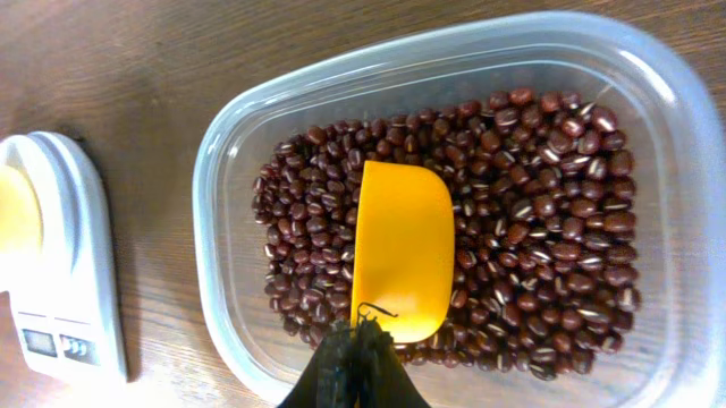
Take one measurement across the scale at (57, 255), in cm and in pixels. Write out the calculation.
True size ≈ 22.1 cm
Edge pixels: (40, 131), (69, 381)
Apparent size = √((69 - 40)² + (381 - 131)²) = 252 px
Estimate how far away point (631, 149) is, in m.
0.101
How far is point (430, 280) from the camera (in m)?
0.114
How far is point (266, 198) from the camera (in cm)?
16.0
